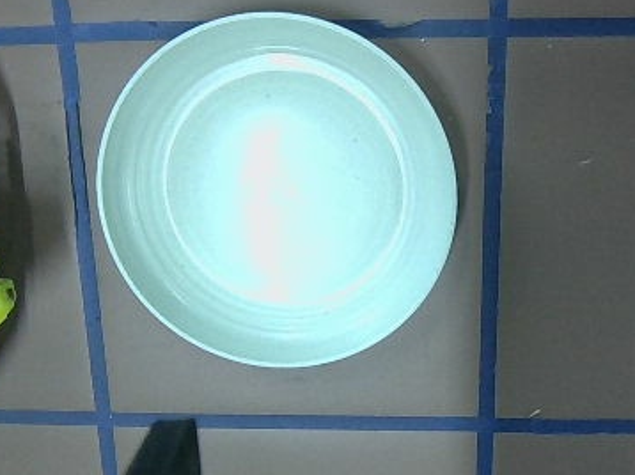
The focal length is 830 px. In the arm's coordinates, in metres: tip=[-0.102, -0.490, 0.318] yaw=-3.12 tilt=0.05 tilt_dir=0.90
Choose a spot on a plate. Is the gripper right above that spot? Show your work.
Plate: pixel (277, 181)
Going straight down, the gripper lands at: (439, 167)
Gap right in the picture ≈ -0.092 m
Gap up in the picture ≈ -0.008 m
Picture right, in the arm's axes = (cos(yaw), sin(yaw)) = (cos(-3.12), sin(-3.12)) = (-1.000, -0.022)
Picture up, in the arm's axes = (-sin(yaw), cos(yaw)) = (0.022, -1.000)
Move = gap right × picture right + gap up × picture up = -0.092 × (-1.000, -0.022) + (-0.008) × (0.022, -1.000) = (0.092, 0.010) m
Target = tip + move = (-0.102, -0.490) + (0.092, 0.010) = (-0.010, -0.480) m
Length of the move = √(0.092² + 0.010²) = 0.093 m
Lined up (within 0.02 m)? 0.093 ≥ 0.02, so no
